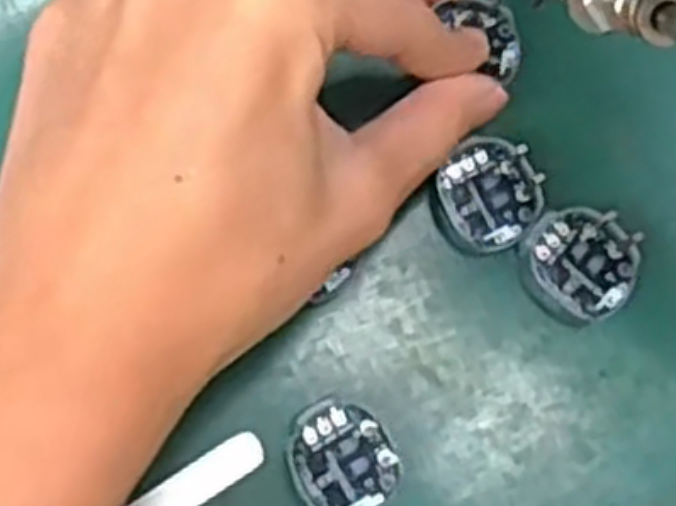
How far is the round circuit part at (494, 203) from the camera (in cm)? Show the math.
Endpoints: (487, 135), (487, 256)
Physical size ≈ 3.1 cm
Size in pixels = 256 − 135 = 121 px
Focal length ≈ 1170 px
Depth = focal length × physical size ÷ size in pixels = 1170 × 3.1 ÷ 121 = 30.0 cm
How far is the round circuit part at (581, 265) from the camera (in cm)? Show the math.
Endpoints: (519, 262), (642, 262)
Physical size ≈ 3.1 cm
Size in pixels = 642 − 519 = 123 px
Depth = focal length × physical size ÷ size in pixels = 1170 × 3.1 ÷ 123 = 29.5 cm
